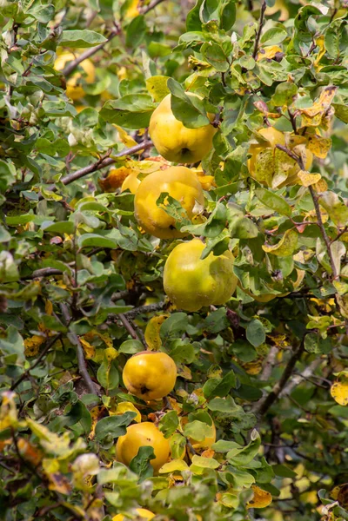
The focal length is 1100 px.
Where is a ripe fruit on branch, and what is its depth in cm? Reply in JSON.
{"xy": [176, 190], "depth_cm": 123.3}
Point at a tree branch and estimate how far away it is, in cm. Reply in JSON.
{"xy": [316, 209], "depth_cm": 113.6}
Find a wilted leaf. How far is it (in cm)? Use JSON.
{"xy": [284, 245], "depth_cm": 114.3}
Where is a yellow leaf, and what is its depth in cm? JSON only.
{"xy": [317, 108], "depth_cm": 111.2}
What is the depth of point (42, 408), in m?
1.145
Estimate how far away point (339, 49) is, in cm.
120.7
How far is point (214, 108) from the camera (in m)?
1.206
